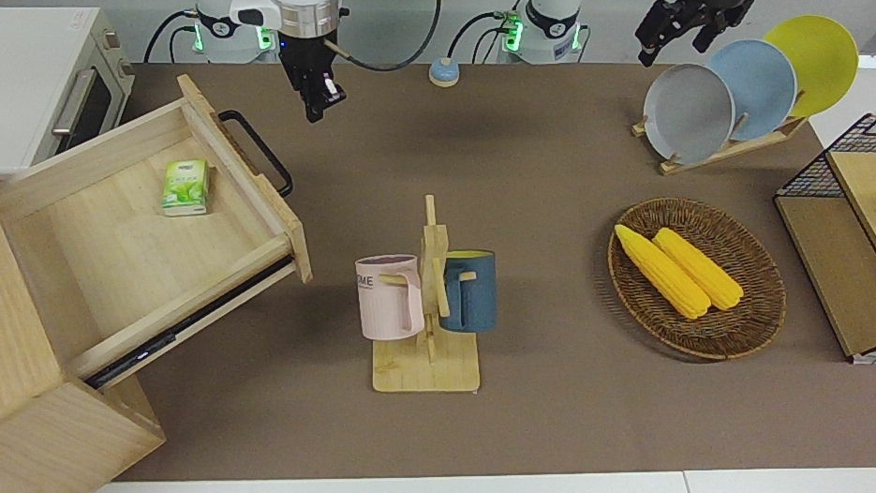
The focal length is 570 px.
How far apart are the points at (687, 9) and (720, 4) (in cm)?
3.7
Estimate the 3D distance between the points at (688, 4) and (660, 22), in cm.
3.8
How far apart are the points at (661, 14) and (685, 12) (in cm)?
3.1
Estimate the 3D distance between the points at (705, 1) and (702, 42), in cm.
13.0
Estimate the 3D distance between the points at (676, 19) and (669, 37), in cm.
2.5
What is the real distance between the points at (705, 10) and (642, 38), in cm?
7.9
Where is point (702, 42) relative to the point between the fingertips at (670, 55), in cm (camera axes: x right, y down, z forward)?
4.3, -1.8, -0.3
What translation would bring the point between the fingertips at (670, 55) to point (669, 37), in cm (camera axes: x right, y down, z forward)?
-3.1, -1.1, -6.2
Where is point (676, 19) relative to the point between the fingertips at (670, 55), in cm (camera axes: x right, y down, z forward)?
-2.3, -3.4, -6.7
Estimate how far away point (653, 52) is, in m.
0.762
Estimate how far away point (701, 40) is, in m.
0.799
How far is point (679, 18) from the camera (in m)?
0.720
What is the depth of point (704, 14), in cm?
71.3
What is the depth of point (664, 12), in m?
0.700
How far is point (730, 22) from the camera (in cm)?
76.9
